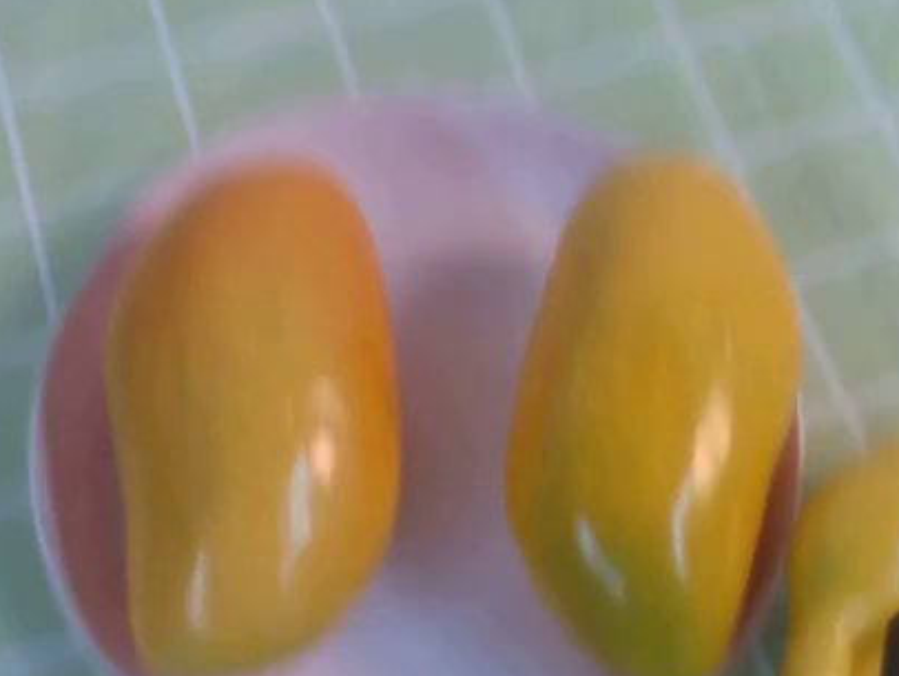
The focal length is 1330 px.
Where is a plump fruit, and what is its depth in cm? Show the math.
Position in the image: (251, 357)
Opposite edges: (231, 175), (279, 660)
Span in pixels = sqrt((279 - 231)^2 + (660 - 175)^2) = 487 px
Physical span: about 11.0 cm
Depth = focal length * physical span / span in pixels = 1330 * 11.0 / 487 = 30.0 cm
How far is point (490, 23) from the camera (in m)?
0.399
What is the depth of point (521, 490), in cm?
29.1
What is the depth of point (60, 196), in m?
0.370
